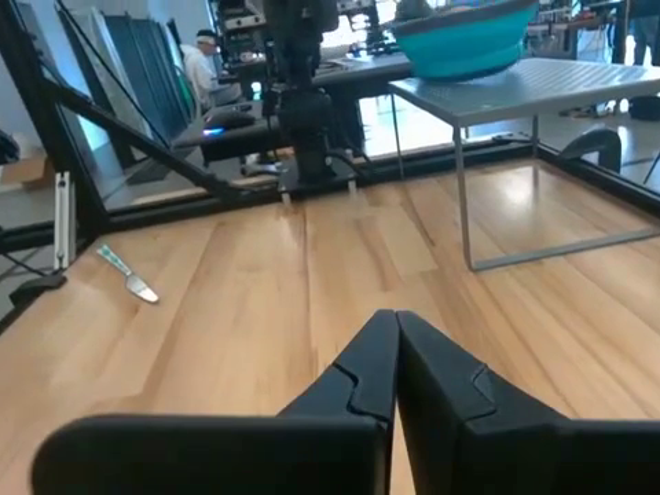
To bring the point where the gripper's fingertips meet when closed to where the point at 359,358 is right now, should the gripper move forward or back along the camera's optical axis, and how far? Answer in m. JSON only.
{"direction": "back", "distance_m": 0.031}

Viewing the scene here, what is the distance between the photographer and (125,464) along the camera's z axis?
0.116 feet

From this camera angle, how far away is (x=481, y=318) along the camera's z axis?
36.5 centimetres

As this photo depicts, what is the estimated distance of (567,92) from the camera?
1.235 ft

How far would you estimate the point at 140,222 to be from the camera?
28.80 inches

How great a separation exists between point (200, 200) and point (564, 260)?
1.850 ft

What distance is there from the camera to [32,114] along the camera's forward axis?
654mm

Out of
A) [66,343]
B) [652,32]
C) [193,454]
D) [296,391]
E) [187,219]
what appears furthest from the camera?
[652,32]

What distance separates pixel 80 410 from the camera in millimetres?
356

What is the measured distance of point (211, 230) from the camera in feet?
2.192

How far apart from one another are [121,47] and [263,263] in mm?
3712

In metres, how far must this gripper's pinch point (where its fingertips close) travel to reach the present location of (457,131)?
0.310

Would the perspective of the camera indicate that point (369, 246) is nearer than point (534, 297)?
No

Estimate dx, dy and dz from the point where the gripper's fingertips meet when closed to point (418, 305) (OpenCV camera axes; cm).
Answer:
(6.3, 3.4, 29.0)

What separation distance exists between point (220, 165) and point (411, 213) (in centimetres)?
63.6

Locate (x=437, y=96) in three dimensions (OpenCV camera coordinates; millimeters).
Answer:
(113, -158, 460)

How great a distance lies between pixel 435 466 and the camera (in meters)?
0.068

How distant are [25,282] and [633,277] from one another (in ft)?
2.331

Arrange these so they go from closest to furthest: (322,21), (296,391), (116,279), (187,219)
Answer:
(296,391) → (322,21) → (116,279) → (187,219)

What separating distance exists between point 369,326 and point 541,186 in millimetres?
590

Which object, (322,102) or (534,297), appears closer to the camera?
(534,297)

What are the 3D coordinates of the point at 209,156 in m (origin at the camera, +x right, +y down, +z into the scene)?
(-0.280, -0.214, 1.063)

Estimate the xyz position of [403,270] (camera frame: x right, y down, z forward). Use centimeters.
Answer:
(7.7, 2.4, 46.1)

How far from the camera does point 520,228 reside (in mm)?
497

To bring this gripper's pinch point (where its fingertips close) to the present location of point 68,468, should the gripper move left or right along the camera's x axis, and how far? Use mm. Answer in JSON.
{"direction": "left", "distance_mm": 38}

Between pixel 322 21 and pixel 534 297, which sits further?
pixel 322 21

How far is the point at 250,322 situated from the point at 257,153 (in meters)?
0.721
